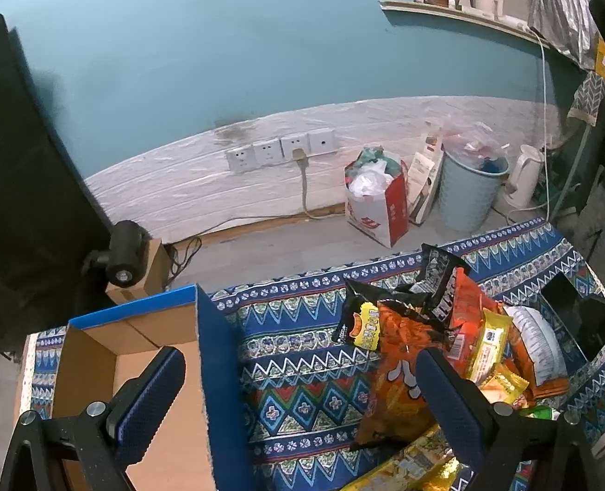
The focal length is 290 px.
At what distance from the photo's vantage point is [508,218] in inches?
36.37

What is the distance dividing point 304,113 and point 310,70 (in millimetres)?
134

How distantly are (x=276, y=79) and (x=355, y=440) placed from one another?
79.4cm

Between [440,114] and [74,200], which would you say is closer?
[74,200]

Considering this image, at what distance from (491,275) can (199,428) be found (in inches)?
18.23

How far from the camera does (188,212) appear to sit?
92.5 cm

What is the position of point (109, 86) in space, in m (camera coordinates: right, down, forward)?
(-0.525, -0.454, 0.558)

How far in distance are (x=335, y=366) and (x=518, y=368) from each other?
24.8 centimetres

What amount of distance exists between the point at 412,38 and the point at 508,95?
1.557 ft

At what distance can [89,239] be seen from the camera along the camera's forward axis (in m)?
0.735

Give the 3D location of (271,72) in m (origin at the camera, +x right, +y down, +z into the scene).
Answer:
(-0.080, -0.466, 0.659)

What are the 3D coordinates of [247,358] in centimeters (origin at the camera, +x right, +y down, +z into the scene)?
(-6.6, 13.6, 32.0)

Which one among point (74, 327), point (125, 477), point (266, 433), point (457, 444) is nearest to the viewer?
point (125, 477)

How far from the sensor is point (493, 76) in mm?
695

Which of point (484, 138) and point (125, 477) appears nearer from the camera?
point (125, 477)

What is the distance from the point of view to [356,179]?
0.763 metres

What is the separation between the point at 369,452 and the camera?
0.240 m

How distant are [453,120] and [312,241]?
618mm

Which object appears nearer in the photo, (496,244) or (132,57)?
(496,244)

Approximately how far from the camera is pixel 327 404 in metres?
0.283

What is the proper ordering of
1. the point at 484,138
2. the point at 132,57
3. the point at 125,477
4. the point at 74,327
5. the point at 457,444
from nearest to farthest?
the point at 125,477
the point at 457,444
the point at 74,327
the point at 132,57
the point at 484,138

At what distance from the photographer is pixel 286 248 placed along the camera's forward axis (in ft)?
3.132

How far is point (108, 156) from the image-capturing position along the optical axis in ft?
2.314
